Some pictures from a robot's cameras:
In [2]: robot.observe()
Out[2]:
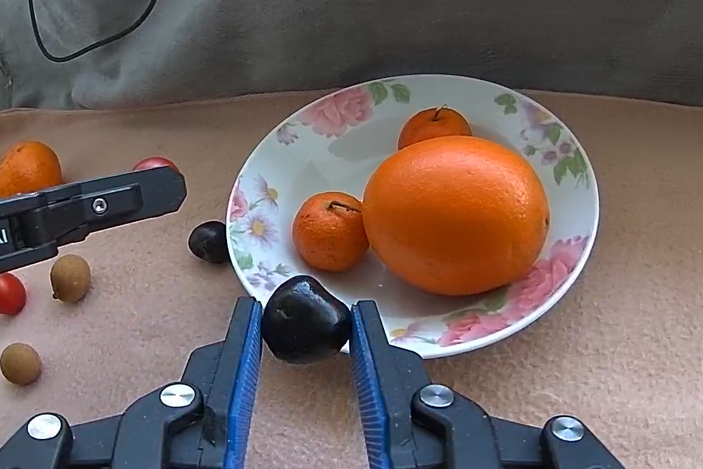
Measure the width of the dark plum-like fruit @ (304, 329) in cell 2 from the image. 2.4 cm
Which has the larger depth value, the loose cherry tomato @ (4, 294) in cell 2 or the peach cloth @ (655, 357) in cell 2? the loose cherry tomato
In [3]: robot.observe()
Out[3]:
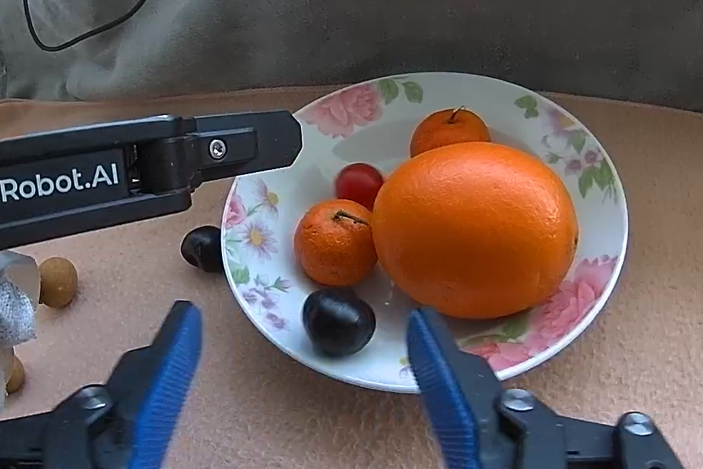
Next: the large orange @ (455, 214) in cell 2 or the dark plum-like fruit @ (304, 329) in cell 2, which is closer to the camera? the dark plum-like fruit
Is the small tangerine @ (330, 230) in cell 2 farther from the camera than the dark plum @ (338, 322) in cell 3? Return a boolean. true
